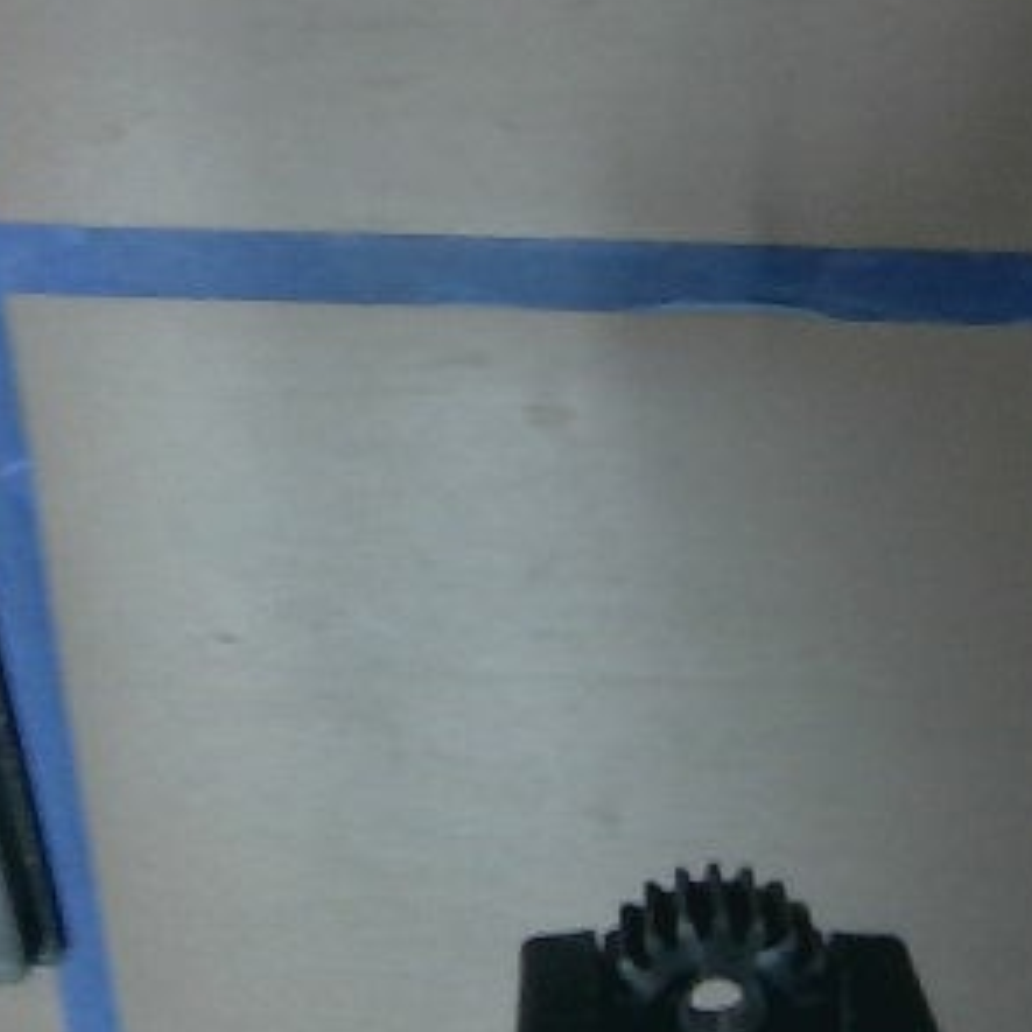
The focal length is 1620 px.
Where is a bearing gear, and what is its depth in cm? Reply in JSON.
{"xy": [722, 1023], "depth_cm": 14.6}
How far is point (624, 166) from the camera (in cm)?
21.3
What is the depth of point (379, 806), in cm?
25.5
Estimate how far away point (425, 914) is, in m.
0.262
